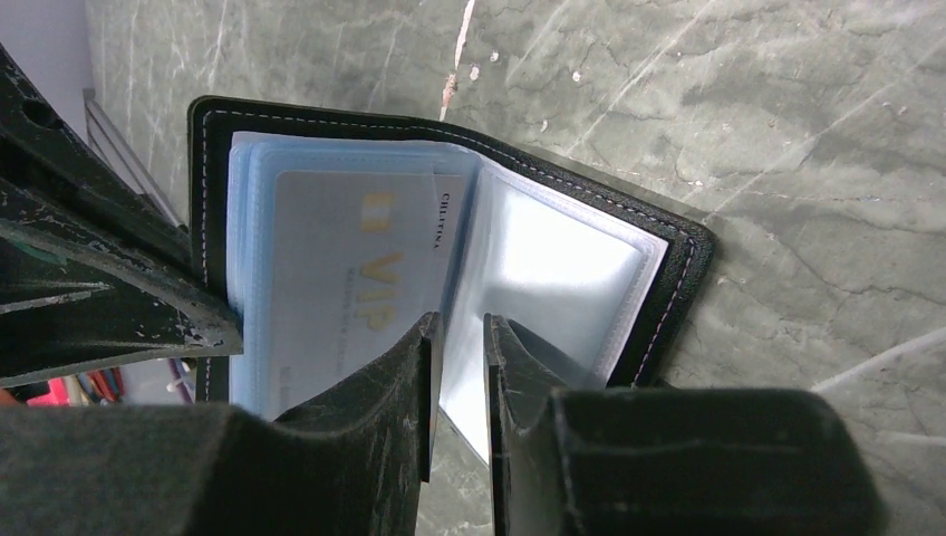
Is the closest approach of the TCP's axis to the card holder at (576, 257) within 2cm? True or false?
False

